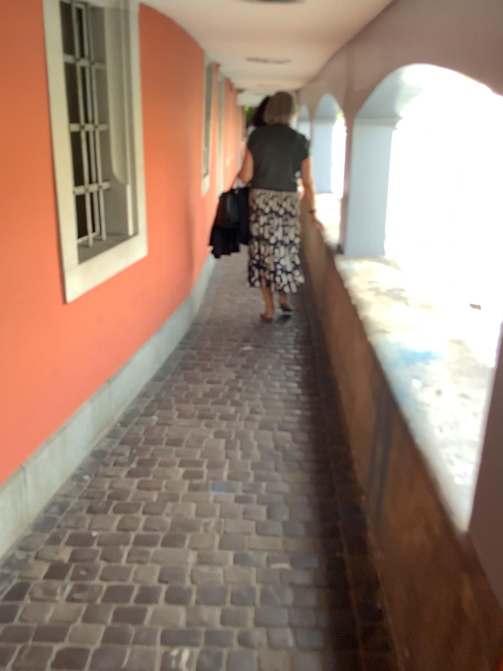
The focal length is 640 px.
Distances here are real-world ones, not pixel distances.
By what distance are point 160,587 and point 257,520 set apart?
50 centimetres

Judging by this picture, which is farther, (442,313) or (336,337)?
(336,337)

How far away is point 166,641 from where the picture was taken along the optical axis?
1.89m

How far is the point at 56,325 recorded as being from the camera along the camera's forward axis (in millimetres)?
2526

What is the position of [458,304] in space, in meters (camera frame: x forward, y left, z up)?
(3.15, -1.01, 0.15)

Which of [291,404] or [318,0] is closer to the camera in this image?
[318,0]

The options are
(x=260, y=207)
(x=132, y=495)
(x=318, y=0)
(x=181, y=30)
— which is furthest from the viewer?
(x=260, y=207)

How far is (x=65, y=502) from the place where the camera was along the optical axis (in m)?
2.54

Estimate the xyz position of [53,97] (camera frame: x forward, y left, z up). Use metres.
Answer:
(2.53, 0.78, 0.94)

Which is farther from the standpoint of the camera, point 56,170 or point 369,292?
point 369,292

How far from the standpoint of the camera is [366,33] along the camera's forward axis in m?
3.29

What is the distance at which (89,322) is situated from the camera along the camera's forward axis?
2870 mm

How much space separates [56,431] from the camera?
257cm

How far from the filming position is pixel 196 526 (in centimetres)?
243

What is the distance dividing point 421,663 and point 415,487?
1.50 feet

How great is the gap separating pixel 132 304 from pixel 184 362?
0.74 meters

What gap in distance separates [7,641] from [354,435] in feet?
5.41

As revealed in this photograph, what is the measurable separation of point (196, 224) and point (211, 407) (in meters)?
1.65

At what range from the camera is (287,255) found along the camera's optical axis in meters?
4.64

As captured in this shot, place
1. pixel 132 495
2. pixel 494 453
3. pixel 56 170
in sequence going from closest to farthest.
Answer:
pixel 494 453
pixel 56 170
pixel 132 495

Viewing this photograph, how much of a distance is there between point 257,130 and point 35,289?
262 centimetres

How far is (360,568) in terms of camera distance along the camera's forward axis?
222cm

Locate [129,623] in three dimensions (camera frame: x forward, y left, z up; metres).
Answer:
(1.95, 0.37, -0.88)
